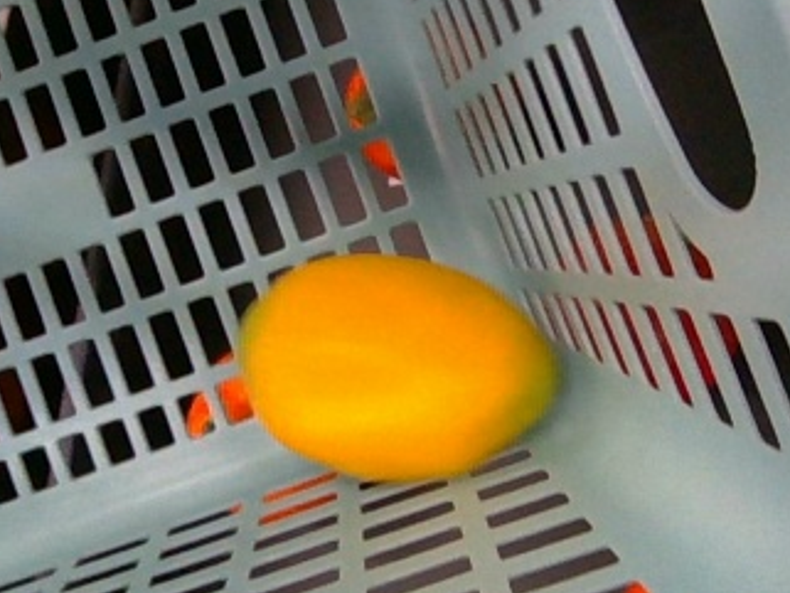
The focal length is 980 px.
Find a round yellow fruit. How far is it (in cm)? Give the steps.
Position in the image: (392, 367)
Endpoints: (242, 367), (557, 367)
Span in the image = 557 − 242 = 315 px
Physical span ≈ 8.9 cm
Distance from the camera = focal length × physical span / span in the image = 980 × 8.9 / 315 = 27.7 cm
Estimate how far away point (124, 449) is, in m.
0.335
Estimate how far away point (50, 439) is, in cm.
32.2
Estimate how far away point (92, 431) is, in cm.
32.2
